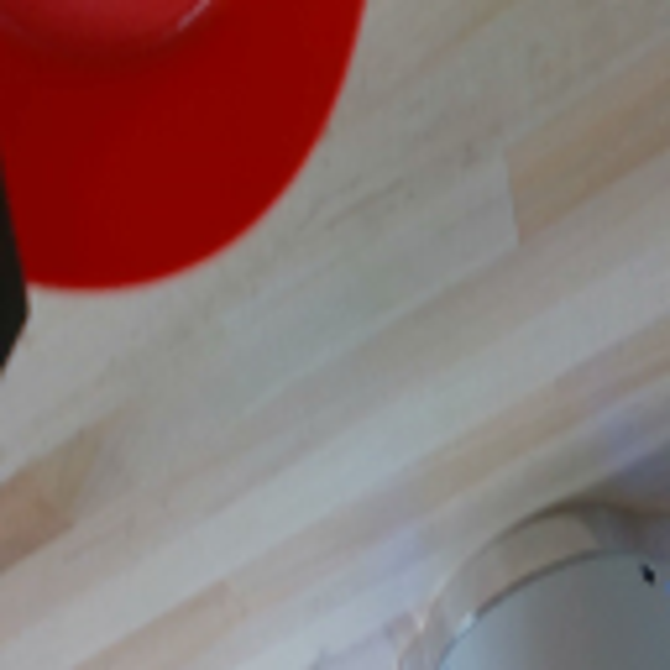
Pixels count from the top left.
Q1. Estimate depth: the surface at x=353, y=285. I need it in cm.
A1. approximately 24.1 centimetres

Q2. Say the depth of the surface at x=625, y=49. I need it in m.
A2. approximately 0.210 metres

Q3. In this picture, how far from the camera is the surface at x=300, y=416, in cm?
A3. approximately 27.5 centimetres

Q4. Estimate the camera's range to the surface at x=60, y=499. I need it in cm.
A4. approximately 27.4 centimetres

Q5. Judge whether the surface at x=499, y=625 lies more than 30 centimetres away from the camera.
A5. yep

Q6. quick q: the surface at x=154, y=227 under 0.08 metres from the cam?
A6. nope

